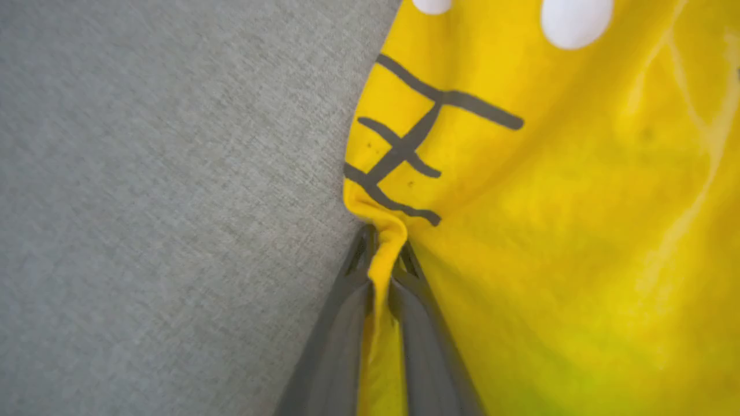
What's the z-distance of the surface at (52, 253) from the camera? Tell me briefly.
Maybe 2.8 in.

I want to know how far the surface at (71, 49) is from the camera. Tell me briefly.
Roughly 2.7 in from the viewpoint.

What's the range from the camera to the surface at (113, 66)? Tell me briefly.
Close to 2.8 in.

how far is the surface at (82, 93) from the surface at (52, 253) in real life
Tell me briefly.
Straight line: 1.7 in.

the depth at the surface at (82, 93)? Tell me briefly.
Estimated at 2.8 in.

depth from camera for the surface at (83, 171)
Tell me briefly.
Roughly 2.8 in from the viewpoint.

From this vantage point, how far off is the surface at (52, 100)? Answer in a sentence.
It's about 2.7 in away.

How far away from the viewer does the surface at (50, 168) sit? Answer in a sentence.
The surface at (50, 168) sits about 2.7 in away.

